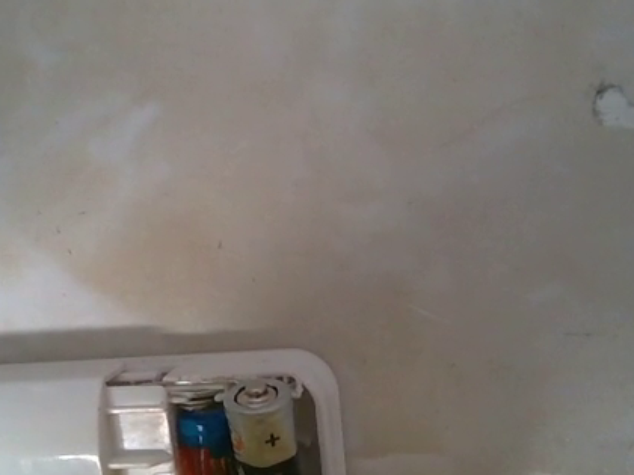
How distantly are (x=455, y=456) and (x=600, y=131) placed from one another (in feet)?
0.188

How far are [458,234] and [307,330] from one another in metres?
0.030

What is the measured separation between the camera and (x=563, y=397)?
0.097 meters

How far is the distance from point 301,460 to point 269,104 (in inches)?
2.32

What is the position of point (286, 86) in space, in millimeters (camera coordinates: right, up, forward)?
(-5, 25, 100)

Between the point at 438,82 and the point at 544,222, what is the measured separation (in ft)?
0.091

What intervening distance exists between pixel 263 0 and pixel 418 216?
0.142 feet

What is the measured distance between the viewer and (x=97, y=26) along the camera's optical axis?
4.06 inches

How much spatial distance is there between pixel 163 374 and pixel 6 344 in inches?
1.39

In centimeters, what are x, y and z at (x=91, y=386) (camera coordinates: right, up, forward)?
(-3.5, -2.3, 8.8)

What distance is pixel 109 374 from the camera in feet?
0.301

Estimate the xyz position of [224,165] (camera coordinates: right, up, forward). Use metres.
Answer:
(-0.016, 0.012, 0.102)

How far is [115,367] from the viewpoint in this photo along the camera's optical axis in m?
0.097

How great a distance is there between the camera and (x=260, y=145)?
0.331ft

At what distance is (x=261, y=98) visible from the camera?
10.1 centimetres

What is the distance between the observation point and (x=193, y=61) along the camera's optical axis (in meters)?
0.102

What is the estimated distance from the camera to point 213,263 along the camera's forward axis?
103mm

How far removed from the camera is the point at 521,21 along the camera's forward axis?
96 mm
